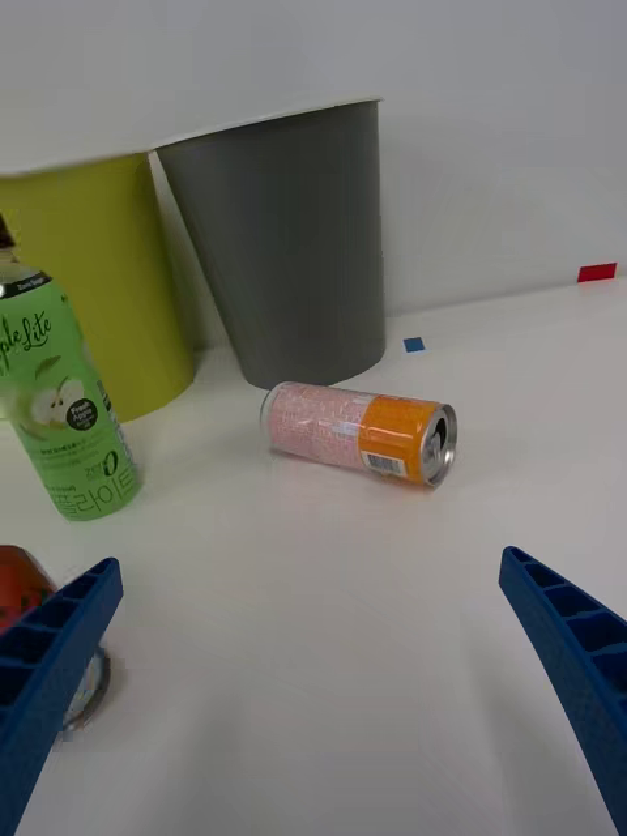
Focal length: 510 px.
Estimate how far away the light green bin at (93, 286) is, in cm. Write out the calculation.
Physical span ~ 22.6 cm
Opposite edges: (70, 168), (130, 420)
Apparent span = sqrt((130 - 70)**2 + (420 - 168)**2) = 259 px
Depth = focal length * physical span / apparent span = 510 * 22.6 / 259 = 44.5 cm
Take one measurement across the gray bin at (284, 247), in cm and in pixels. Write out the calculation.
Physical span ~ 16.5 cm
Opposite edges: (204, 273), (380, 234)
Apparent span = sqrt((380 - 204)**2 + (273 - 234)**2) = 180 px
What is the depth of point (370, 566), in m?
0.284
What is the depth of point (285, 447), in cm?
38.5
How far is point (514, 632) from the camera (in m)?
0.232
